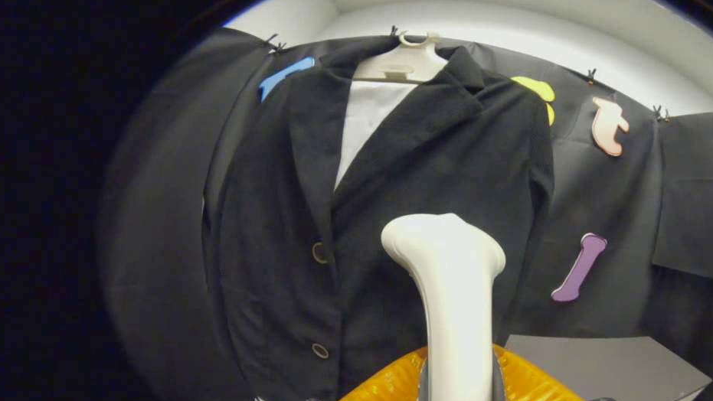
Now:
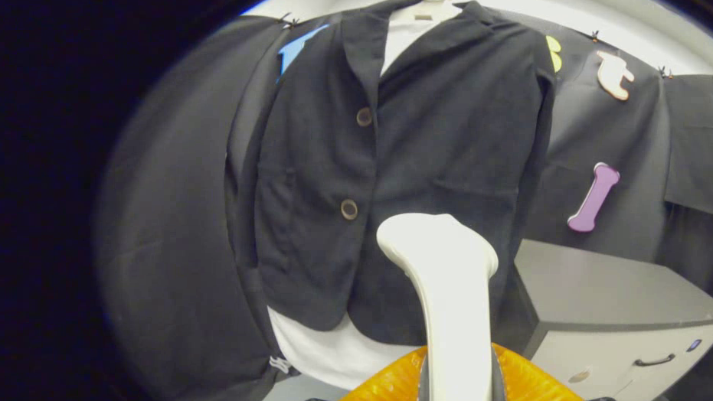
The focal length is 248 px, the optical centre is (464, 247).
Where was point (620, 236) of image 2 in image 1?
[604, 303]
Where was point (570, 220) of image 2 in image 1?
[554, 293]
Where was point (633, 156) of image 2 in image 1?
[623, 219]
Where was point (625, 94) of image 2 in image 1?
[618, 149]
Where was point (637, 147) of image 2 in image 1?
[627, 208]
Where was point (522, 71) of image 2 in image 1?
[514, 168]
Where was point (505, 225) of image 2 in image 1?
hidden
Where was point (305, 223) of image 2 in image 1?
[272, 344]
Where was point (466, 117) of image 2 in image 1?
hidden
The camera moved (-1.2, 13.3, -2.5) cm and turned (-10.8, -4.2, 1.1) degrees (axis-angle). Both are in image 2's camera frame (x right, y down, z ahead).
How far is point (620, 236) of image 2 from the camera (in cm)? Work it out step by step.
In image 1: (604, 303)
Lens distortion: too large to triangulate
Estimated depth ≈ 84.2 cm
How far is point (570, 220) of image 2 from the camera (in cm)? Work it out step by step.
In image 1: (554, 293)
Lens distortion: too large to triangulate
Estimated depth ≈ 81.9 cm
